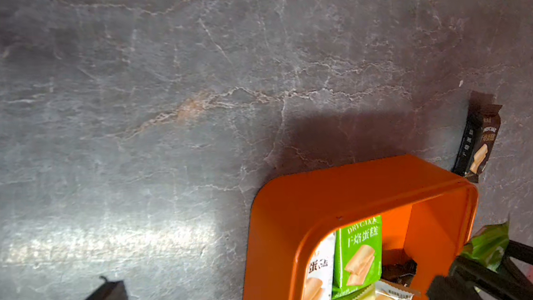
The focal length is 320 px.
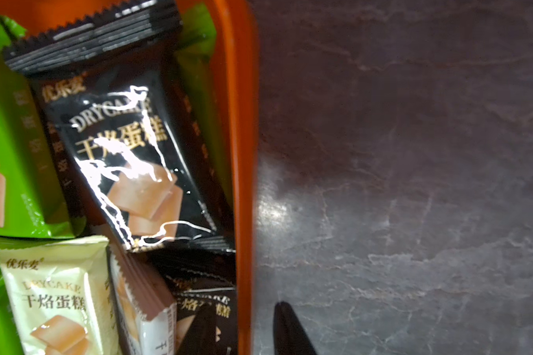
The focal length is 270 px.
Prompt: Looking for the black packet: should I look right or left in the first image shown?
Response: right

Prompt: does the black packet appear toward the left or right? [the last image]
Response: left

